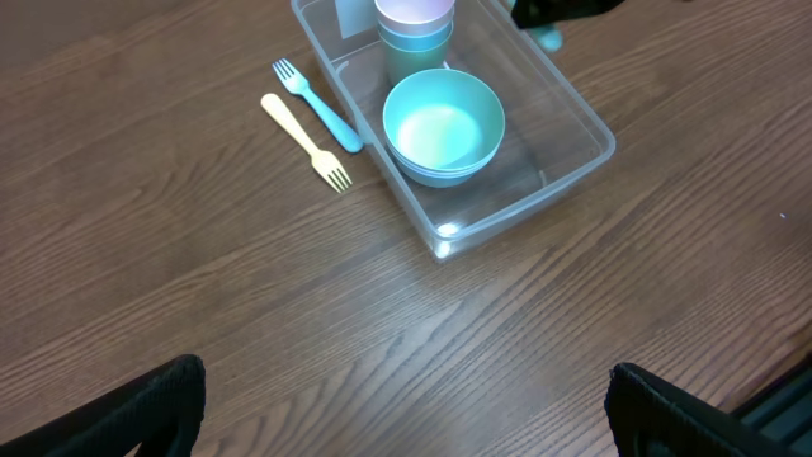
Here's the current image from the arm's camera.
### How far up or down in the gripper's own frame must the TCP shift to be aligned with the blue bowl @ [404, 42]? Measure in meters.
For the arm to point straight at the blue bowl @ [404, 42], its up/down shift in the gripper frame is 0.060 meters up.

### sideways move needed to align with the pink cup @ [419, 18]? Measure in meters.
0.011 meters to the right to line up with the pink cup @ [419, 18].

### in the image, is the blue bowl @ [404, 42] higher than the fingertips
Yes.

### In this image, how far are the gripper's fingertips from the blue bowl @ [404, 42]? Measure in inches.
14.5 inches in a straight line.

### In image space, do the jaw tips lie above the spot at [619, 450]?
Yes.

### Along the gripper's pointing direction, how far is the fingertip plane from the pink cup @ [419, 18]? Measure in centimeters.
That'd be 35.4 centimeters.

